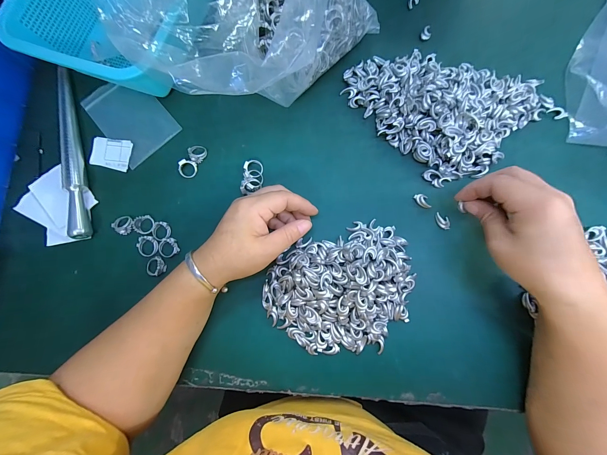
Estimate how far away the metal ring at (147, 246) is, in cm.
29.9
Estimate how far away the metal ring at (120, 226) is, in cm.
30.5
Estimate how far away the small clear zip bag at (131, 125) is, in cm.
33.4
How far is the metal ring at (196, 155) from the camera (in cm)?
31.4
